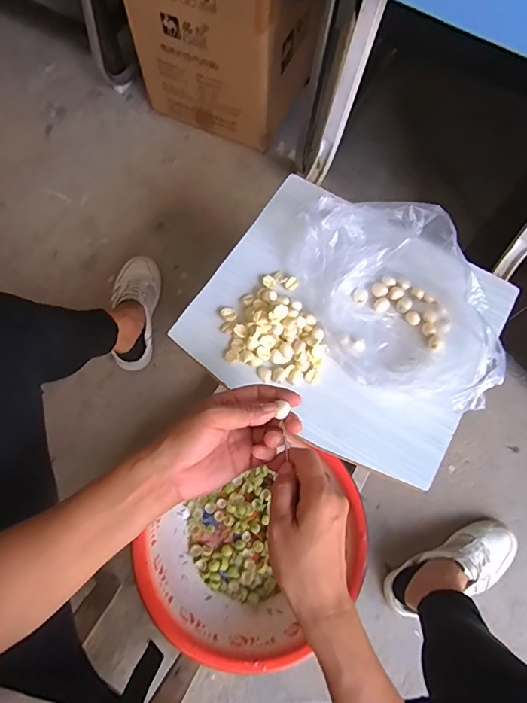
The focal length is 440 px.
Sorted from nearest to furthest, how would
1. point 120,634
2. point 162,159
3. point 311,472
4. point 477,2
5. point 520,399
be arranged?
point 311,472
point 477,2
point 120,634
point 520,399
point 162,159

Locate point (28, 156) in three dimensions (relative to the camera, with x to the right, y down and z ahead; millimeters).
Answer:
(-555, -462, 1040)

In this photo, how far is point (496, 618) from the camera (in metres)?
0.72

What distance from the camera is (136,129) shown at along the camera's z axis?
107.7 centimetres

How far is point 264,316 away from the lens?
1.605 feet

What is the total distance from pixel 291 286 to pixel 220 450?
8.95 inches

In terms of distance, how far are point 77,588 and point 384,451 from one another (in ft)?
1.03

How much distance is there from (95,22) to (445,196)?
2.771 ft

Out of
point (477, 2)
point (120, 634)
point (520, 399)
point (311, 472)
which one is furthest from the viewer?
point (520, 399)

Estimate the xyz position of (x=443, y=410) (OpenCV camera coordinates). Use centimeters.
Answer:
(19.7, 6.5, 48.3)

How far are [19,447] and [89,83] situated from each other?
102.4 centimetres

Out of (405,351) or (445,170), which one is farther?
(445,170)

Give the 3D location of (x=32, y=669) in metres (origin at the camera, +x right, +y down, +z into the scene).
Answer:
(-0.197, 0.272, 0.376)

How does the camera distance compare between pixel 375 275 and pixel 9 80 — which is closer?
pixel 375 275

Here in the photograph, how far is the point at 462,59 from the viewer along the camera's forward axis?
2.709 ft

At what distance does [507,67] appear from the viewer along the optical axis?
2.533 feet

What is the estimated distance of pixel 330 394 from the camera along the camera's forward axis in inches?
19.33

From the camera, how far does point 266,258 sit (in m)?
0.55

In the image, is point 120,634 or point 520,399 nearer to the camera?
point 120,634

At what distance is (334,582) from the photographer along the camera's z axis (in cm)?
32.6

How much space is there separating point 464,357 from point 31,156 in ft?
3.47

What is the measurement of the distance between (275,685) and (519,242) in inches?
28.68

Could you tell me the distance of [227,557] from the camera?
737 millimetres
